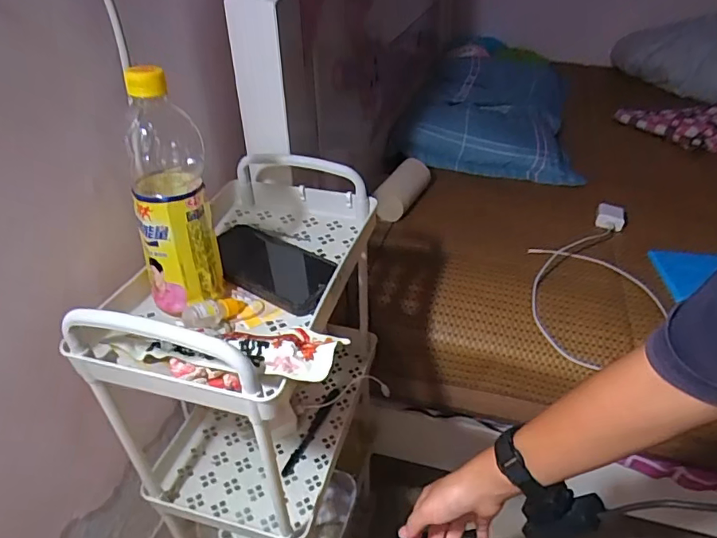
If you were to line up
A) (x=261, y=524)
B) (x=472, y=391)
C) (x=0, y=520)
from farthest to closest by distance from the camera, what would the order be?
(x=472, y=391), (x=261, y=524), (x=0, y=520)

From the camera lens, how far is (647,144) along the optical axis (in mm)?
1167

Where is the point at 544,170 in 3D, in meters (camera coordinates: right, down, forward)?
(0.401, -0.211, 1.058)

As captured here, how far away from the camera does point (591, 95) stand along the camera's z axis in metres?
1.31

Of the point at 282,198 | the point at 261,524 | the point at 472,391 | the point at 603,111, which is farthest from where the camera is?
the point at 603,111

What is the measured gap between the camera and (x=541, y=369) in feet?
2.35

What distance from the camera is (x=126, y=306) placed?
0.48 meters

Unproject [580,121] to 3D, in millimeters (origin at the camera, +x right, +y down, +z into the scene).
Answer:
(556, -369, 1230)

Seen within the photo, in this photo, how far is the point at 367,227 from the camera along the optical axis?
0.56m

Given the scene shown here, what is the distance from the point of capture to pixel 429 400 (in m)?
0.81

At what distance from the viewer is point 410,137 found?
107.5 cm

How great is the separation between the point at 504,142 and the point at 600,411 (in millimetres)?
792

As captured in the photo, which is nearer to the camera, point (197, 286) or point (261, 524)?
point (197, 286)

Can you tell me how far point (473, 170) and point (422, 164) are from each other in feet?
0.45

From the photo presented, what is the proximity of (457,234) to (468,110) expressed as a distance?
1.298ft

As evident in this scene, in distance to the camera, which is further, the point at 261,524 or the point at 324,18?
the point at 324,18

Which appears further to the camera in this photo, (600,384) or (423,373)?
(423,373)

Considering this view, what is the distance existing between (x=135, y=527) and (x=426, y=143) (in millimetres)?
863

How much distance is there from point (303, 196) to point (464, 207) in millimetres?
481

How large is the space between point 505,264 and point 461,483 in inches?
17.58

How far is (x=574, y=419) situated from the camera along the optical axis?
0.39m

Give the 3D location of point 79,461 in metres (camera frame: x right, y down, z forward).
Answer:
(-0.278, 0.191, 0.501)

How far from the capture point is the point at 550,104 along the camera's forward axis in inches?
49.15
